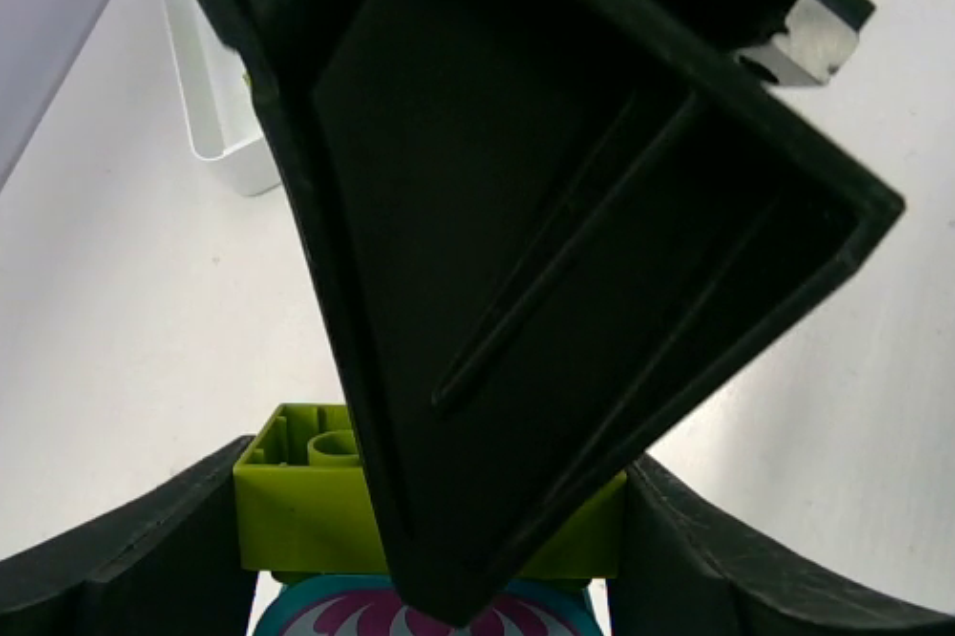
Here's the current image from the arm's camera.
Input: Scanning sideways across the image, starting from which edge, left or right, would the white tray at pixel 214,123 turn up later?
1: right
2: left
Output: 1: right
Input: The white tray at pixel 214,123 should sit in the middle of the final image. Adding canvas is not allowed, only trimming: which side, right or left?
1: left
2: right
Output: 2: right
